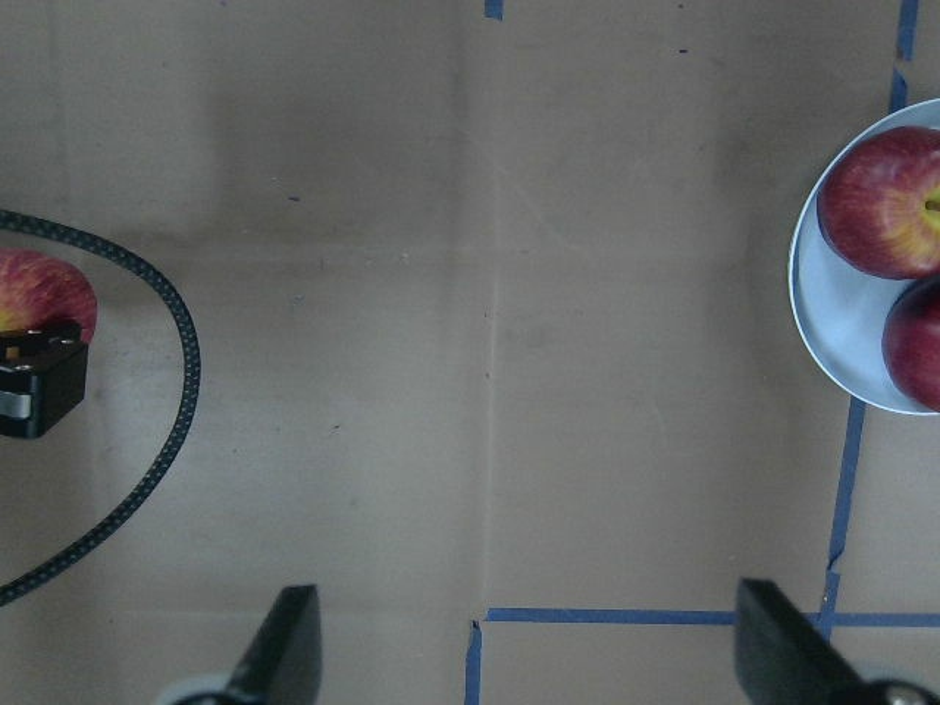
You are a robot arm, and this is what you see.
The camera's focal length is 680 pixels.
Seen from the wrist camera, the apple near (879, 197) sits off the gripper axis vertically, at 11.9 cm up.
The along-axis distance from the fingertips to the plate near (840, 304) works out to 25.7 cm.
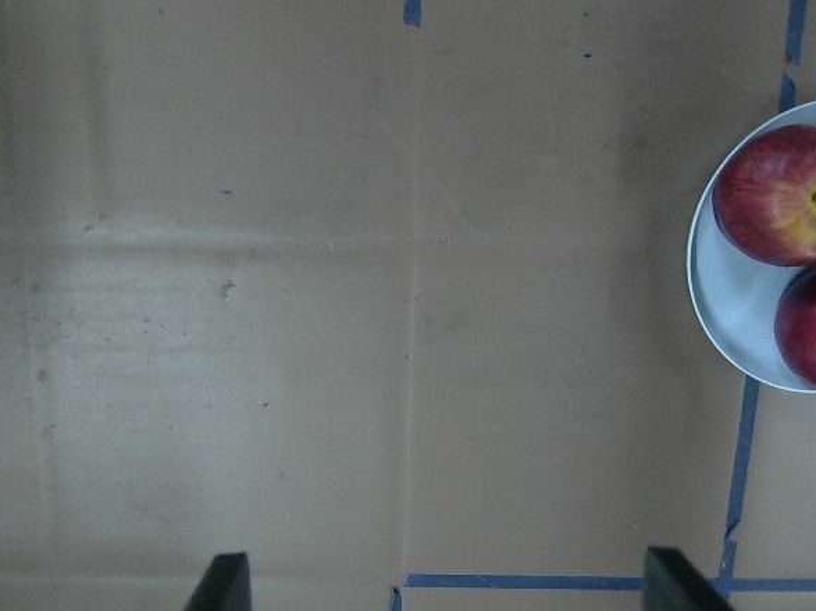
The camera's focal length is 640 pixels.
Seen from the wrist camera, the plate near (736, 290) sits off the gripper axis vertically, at 6.2 cm up.
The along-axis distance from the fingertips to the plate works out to 26.4 cm.
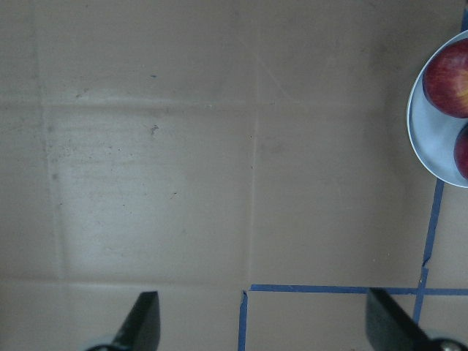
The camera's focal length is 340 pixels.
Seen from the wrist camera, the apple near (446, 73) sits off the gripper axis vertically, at 14.2 cm up.
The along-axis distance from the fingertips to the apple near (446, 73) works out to 18.3 cm.
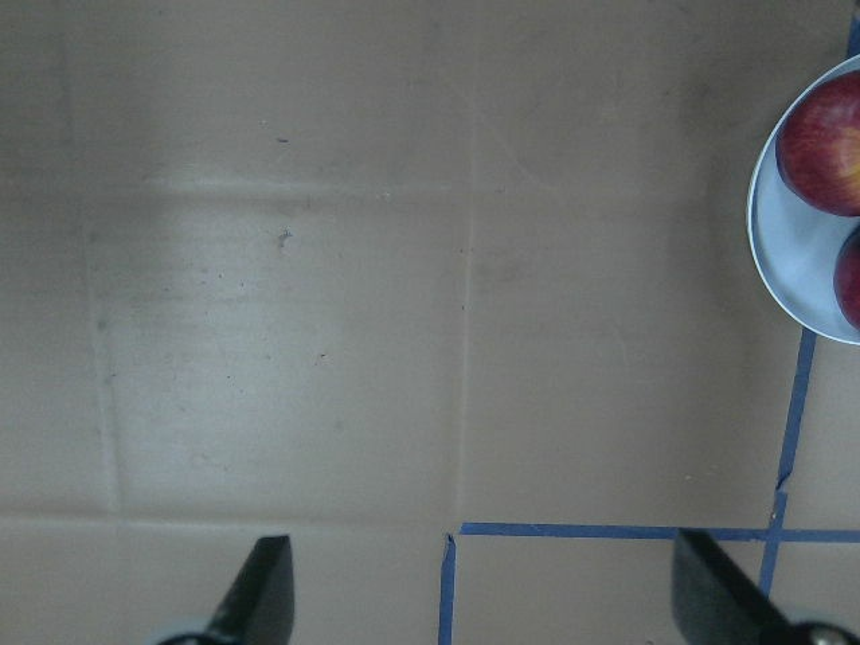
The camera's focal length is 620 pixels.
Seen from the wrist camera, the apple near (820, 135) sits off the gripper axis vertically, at 14.3 cm up.
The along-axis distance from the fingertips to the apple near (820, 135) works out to 18.4 cm.
